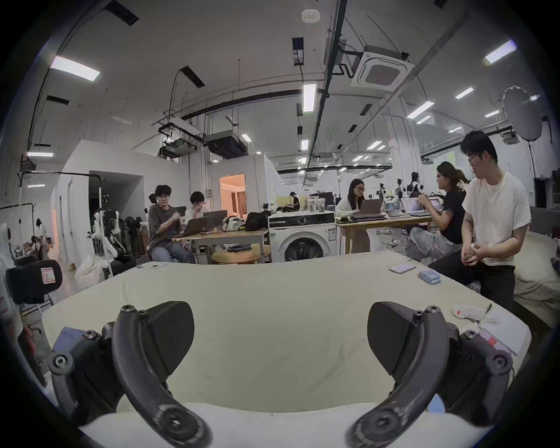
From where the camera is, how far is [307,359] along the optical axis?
1.006 ft

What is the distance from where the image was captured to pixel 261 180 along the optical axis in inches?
246.23

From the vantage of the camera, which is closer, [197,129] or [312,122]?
[197,129]

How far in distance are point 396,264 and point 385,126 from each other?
7221 mm

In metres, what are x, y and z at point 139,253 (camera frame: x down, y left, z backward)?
(0.808, 3.885, -3.478)

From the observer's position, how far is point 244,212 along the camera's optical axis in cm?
658.8

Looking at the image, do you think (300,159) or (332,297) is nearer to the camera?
(332,297)

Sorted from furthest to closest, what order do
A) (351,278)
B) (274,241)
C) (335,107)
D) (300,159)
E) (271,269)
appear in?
(300,159)
(335,107)
(274,241)
(271,269)
(351,278)

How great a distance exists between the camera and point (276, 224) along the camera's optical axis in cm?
142.8

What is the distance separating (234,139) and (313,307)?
221.54 inches

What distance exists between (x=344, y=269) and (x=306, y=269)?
217 mm

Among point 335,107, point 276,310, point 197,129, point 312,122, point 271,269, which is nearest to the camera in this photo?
point 276,310

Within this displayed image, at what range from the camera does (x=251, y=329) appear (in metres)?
0.437

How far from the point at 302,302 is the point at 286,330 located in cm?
16.6

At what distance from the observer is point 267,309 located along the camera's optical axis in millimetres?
551

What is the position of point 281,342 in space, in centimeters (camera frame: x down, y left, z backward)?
(32.1, -0.4, -37.8)

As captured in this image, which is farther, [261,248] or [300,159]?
[300,159]

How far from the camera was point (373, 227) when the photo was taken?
4.330 feet

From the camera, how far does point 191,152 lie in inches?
212.87

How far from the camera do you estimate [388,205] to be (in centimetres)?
151.2

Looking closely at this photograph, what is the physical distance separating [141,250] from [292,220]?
4572 millimetres

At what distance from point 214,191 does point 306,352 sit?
676.0 centimetres

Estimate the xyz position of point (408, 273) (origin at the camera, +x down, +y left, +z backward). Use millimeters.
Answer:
(243, -632, -636)
